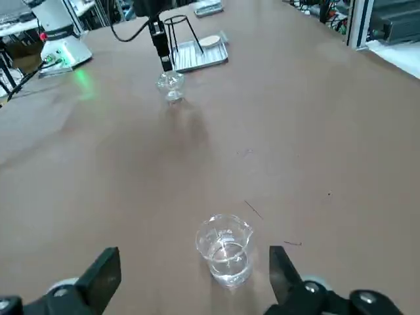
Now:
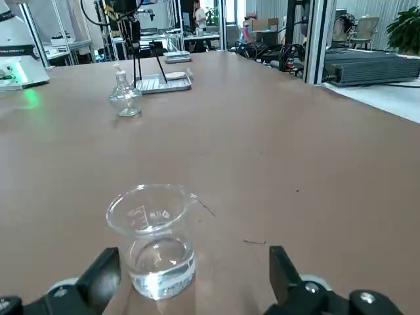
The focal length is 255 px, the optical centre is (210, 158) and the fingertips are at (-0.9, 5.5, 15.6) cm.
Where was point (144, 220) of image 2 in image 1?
[215, 235]
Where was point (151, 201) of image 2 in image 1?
[219, 224]
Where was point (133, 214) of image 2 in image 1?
[208, 235]
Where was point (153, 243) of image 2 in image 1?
[222, 247]
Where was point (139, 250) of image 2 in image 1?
[214, 250]
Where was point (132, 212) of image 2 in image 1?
[208, 234]
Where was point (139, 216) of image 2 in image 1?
[212, 234]
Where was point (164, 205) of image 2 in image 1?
[228, 226]
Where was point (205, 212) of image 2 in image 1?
[255, 216]
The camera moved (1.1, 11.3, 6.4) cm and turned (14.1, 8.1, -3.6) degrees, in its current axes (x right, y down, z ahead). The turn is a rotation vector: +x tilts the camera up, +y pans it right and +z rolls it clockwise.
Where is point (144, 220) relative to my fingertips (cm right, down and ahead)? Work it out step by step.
In image 1: (215, 235)
Lens distortion: small
Without the rotation = (215, 235) rotated by (-14.1, -8.1, 3.6) degrees = (169, 311)
Parallax in y = 311 - 220 = 91 px
Pixels from centre = 311 - 158 = 153 px
Depth = (focal length * move down - pixels from centre * move ahead) / parallax = (255 * 11.3 - 153 * 6.4) / 91 = (2881.5 - 979.2) / 91 = 1902.3 / 91 = 20.9 cm
Right of the camera = (x - centre x) * depth / focal length = (144 - 210) * 20.9 / 255 = -5.4 cm
Down from the camera = (y - centre y) * depth / focal length = (220 - 158) * 20.9 / 255 = 5.1 cm
From the fingertips = (right, down, depth) - fingertips = (-5.4, 5.1, 20.9) - (-0.9, 5.5, 15.6) = (-4.5, -0.4, 5.3) cm
Between the fingers? no
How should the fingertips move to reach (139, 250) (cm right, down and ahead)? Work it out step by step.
In image 1: (214, 250)
Lens distortion: small
Without the rotation = (214, 250) rotated by (-14.1, -8.1, 3.6) degrees = (167, 330)
Parallax in y = 330 - 250 = 80 px
Pixels from centre = 330 - 158 = 172 px
Depth = (focal length * move down - pixels from centre * move ahead) / parallax = (255 * 11.3 - 172 * 6.4) / 80 = (2881.5 - 1100.8) / 80 = 1780.7 / 80 = 22.3 cm
Right of the camera ≈ -6.3 cm
Down from the camera ≈ 8.1 cm
From the fingertips = (right, down, depth) - fingertips = (-6.3, 8.1, 22.3) - (-0.9, 5.5, 15.6) = (-5.4, 2.6, 6.7) cm
Between the fingers? no
